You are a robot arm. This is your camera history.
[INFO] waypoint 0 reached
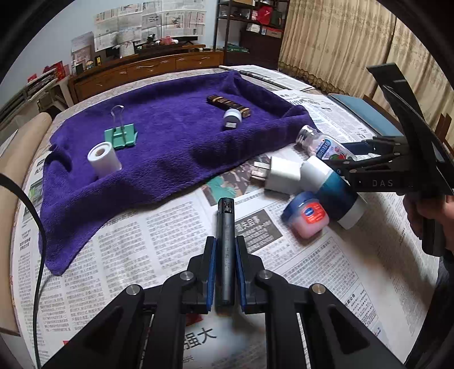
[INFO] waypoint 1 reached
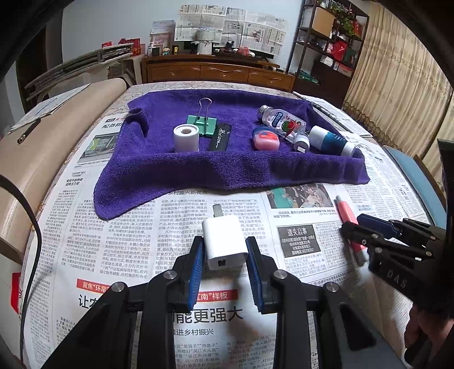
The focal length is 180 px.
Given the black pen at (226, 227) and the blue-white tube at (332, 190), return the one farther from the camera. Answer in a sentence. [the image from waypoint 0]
I think the blue-white tube.
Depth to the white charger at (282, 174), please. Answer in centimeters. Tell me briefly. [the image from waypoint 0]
Maybe 14.5cm.
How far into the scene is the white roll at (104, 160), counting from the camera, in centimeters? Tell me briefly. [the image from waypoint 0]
Somewhere near 13.4cm.
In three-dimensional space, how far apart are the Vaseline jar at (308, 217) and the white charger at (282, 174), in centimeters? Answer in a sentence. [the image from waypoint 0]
My estimate is 4.3cm.
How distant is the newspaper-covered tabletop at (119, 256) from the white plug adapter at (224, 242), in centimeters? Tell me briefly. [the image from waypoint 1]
Roughly 8.9cm in a straight line.
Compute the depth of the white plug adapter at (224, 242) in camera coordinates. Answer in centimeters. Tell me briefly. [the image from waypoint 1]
10.4cm from the camera.
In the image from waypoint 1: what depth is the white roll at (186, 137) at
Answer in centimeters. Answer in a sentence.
The camera is 17.4cm from the white roll at (186, 137).
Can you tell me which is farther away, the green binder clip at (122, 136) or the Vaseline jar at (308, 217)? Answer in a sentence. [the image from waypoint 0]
I think the green binder clip.
